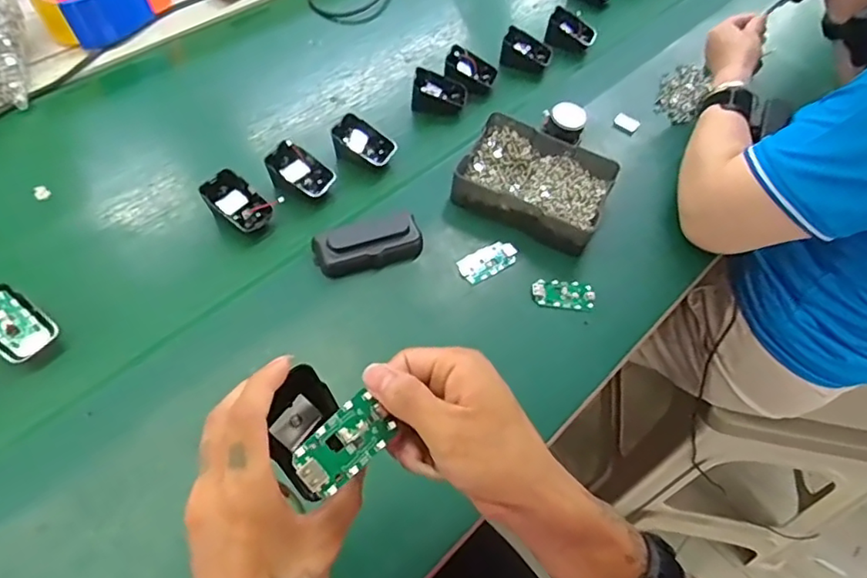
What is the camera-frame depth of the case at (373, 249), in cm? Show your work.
Edge pixels: (314, 257), (421, 233)
Actual span across the line of sight ≈ 11.1 cm
Span in the image = sqrt((421 - 314)^2 + (257 - 233)^2) = 110 px
Focal length ≈ 580 px
Depth = focal length * actual span / span in the image = 580 * 11.1 / 110 = 58.5 cm
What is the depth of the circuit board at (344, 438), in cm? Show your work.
Edge pixels: (303, 496), (389, 416)
Actual span across the line of sight ≈ 6.2 cm
Span in the image = sqrt((389 - 303)^2 + (496 - 416)^2) = 117 px
Depth = focal length * actual span / span in the image = 580 * 6.2 / 117 = 30.7 cm
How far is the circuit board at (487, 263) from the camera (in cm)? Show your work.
Edge pixels: (460, 276), (515, 248)
Actual span across the line of sight ≈ 6.5 cm
Span in the image = sqrt((515 - 460)^2 + (276 - 248)^2) = 62 px
Depth = focal length * actual span / span in the image = 580 * 6.5 / 62 = 60.8 cm
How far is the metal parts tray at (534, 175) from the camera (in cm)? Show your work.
Edge pixels: (462, 157), (600, 216)
Actual span across the line of sight ≈ 16.8 cm
Span in the image = sqrt((600 - 462)^2 + (216 - 157)^2) = 150 px
Depth = focal length * actual span / span in the image = 580 * 16.8 / 150 = 65.0 cm
